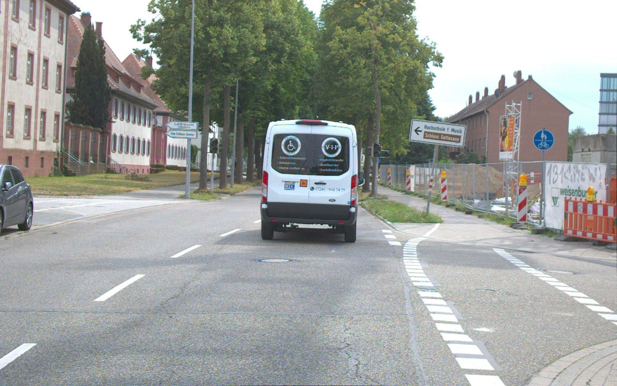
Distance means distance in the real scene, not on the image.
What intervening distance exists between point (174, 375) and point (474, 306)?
5.56 meters

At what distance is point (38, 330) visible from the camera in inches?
393

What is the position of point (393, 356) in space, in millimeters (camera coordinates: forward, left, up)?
(8895, -704, -1344)

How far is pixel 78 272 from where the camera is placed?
15295mm

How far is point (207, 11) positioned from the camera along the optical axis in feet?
166

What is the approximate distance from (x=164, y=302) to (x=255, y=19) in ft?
138

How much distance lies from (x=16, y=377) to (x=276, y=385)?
185cm

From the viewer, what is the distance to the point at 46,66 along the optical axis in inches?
2688

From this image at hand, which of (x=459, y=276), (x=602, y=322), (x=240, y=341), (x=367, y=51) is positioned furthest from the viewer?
(x=367, y=51)

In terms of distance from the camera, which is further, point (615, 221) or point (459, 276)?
point (615, 221)

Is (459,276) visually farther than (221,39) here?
No

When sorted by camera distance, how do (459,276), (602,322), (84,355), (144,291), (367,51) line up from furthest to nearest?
(367,51)
(459,276)
(144,291)
(602,322)
(84,355)

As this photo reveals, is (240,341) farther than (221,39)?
No

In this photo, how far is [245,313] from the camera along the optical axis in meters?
11.4

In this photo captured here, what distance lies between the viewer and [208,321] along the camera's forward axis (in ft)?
35.0

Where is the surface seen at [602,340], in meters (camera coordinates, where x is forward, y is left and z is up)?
(10.57, -2.84, -1.44)

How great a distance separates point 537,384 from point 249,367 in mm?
2136

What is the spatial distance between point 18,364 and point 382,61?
52716 millimetres

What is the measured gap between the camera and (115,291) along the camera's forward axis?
1313 cm

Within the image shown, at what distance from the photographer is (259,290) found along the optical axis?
13.4 metres

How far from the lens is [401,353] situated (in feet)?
30.0

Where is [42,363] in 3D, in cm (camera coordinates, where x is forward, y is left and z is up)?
(835, 200, -131)

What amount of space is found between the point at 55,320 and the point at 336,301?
11.2 ft
